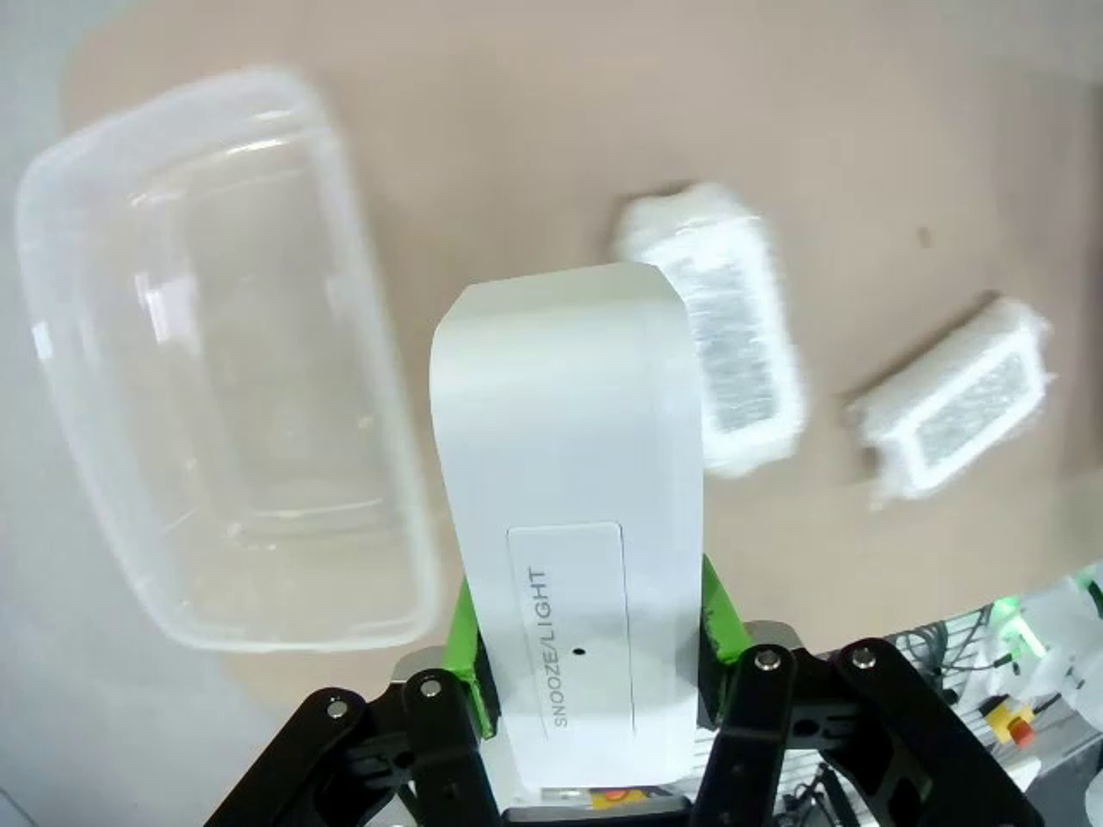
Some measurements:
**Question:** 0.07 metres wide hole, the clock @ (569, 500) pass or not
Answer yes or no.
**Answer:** Yes

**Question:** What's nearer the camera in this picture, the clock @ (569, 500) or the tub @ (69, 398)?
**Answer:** The clock

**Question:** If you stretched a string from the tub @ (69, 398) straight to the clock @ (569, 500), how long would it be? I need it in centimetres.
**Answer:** 33.9 centimetres

